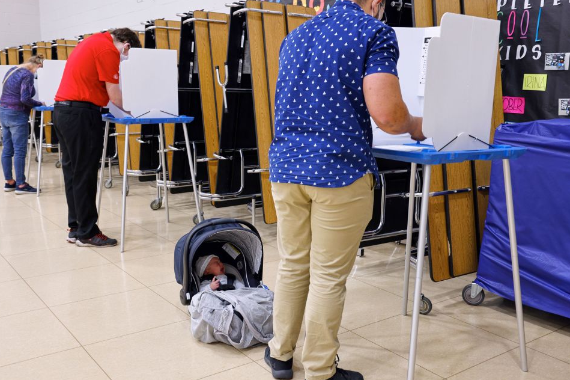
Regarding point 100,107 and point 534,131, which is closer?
point 534,131

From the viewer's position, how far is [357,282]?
301 centimetres

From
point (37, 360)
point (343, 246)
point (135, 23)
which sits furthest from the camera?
point (135, 23)

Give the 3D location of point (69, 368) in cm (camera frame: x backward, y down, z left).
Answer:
(-203, 67, 82)

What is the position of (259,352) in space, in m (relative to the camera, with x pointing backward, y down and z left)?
(-2.22, 0.66, 0.11)

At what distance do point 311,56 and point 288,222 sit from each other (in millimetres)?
548

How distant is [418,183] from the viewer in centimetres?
308

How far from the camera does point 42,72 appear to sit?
5.40 metres

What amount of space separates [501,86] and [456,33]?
1342 millimetres

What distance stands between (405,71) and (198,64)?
2013mm

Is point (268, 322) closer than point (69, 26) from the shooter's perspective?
Yes

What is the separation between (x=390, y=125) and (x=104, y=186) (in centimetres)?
481

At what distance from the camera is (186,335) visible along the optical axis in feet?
7.65

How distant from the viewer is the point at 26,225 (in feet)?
13.6

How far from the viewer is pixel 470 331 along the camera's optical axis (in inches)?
94.6

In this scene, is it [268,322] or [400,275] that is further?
[400,275]

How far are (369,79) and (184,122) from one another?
7.33 feet

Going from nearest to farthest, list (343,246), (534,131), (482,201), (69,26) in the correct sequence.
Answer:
(343,246) < (534,131) < (482,201) < (69,26)

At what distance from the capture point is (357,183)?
172 centimetres

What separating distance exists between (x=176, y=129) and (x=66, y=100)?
1187mm

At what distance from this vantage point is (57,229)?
13.3 feet

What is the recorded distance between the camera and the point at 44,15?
10.3 m
